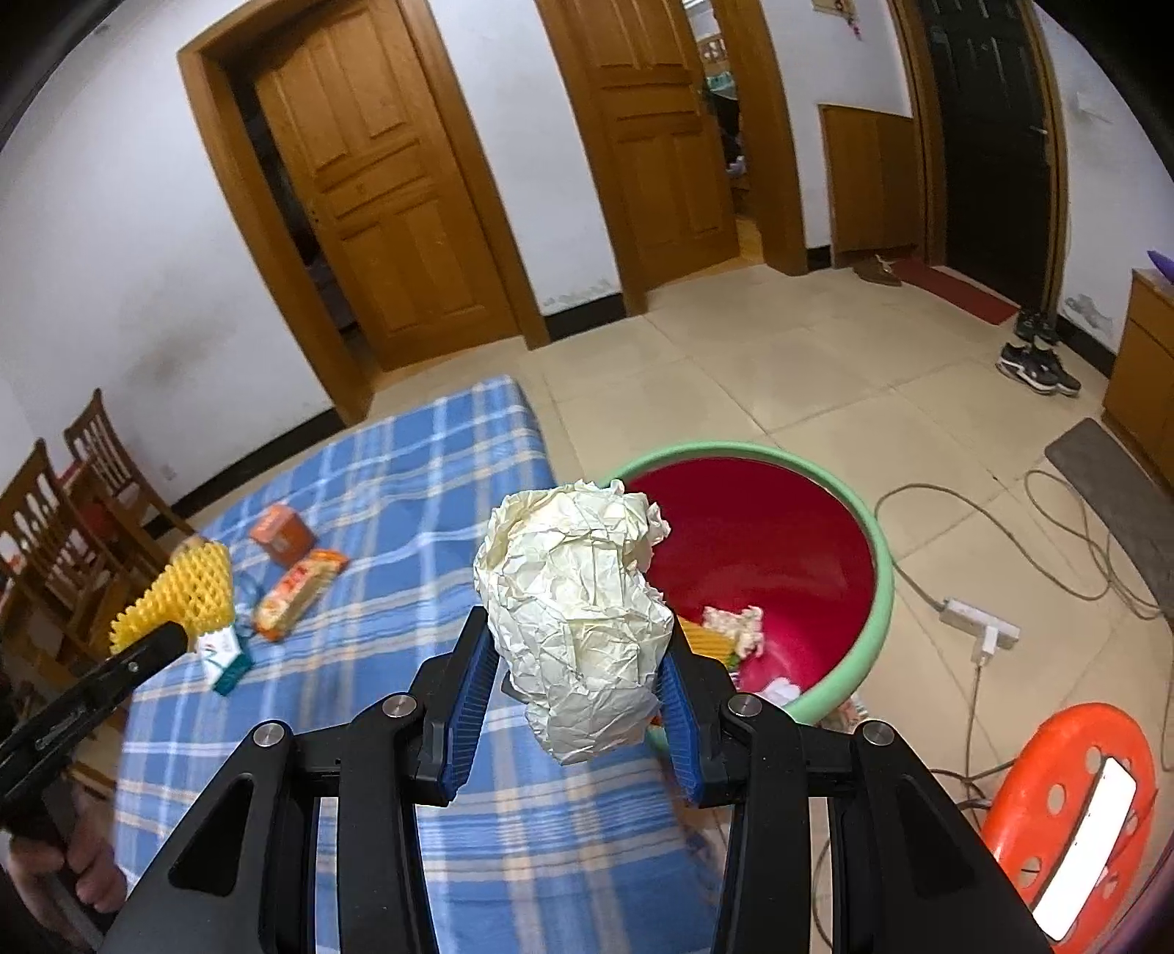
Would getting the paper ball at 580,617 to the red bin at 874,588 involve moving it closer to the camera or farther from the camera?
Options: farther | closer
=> farther
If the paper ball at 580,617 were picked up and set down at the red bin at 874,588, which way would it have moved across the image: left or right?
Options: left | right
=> right
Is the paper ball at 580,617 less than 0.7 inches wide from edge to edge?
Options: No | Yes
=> No
